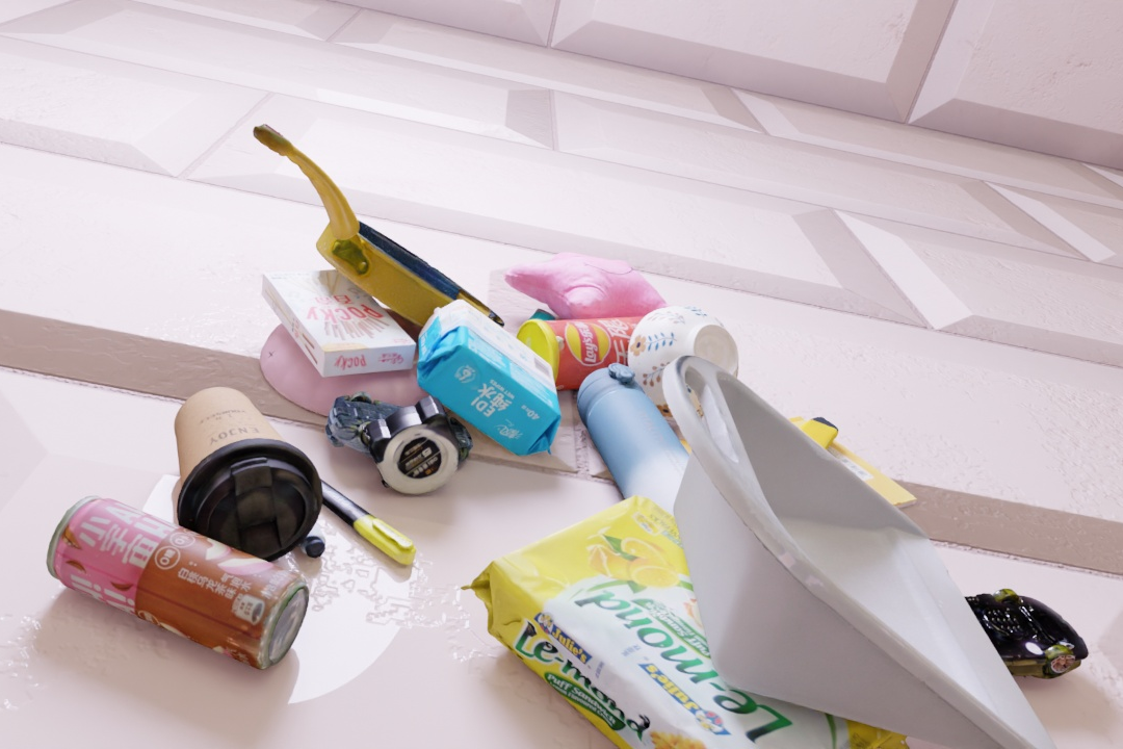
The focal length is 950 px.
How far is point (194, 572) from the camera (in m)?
0.54
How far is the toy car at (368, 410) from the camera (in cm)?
77.1
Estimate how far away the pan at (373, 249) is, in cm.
84.7
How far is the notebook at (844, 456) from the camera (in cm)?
85.6
